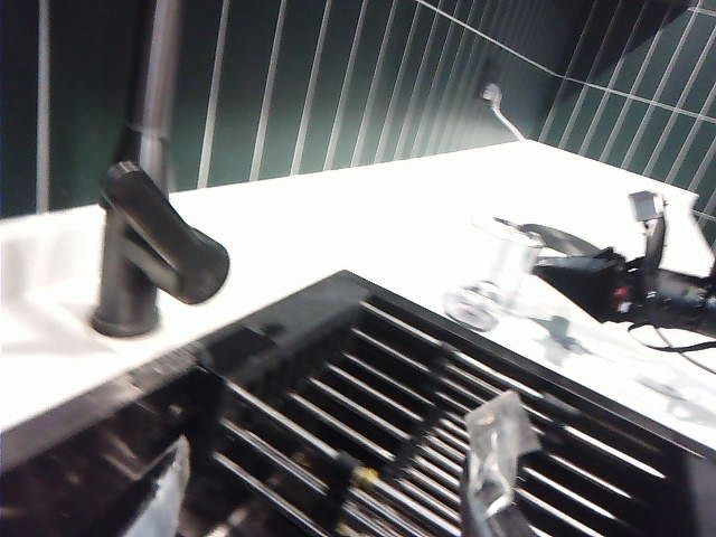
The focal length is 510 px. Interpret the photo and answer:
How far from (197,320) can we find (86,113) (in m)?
0.17

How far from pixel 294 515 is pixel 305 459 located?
0.04 metres

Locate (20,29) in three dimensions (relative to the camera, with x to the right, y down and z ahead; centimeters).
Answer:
(-20.7, -14.4, 30.2)

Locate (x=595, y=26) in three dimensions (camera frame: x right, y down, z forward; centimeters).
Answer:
(78.0, -83.4, 174.6)

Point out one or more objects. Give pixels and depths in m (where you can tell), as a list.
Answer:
- faucet [134, 257]: 0.316 m
- mug [491, 274]
- cable [498, 101]

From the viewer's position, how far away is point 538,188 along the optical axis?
1.33 m

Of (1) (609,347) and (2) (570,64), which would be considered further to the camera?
(2) (570,64)

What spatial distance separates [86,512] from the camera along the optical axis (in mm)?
300

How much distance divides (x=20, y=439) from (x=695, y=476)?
0.44 meters

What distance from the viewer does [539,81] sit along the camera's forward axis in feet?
5.33

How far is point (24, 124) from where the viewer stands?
327 mm

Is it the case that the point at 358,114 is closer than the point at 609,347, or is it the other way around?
the point at 609,347

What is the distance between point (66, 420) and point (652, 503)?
0.42 metres

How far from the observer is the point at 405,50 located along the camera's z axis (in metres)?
0.75

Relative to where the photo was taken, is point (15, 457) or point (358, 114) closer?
point (15, 457)

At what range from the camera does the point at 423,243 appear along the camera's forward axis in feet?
2.35

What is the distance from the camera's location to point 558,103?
186.4 cm

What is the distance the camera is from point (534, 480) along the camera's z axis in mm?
440
